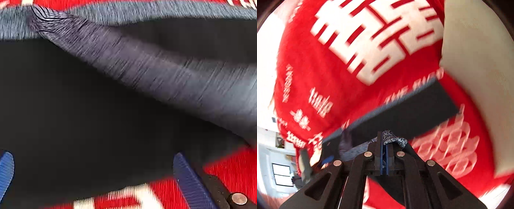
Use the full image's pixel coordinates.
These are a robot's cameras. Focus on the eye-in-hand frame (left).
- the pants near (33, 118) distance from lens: 0.168 metres.
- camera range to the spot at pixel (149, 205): 0.167 metres.
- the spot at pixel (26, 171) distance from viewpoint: 0.154 metres.
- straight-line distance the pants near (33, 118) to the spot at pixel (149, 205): 0.115 metres.
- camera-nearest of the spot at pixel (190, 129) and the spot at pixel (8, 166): The spot at pixel (8, 166).
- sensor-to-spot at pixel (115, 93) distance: 0.186 metres.
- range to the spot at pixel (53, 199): 0.152 metres.
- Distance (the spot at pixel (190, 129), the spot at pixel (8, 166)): 0.140 metres.
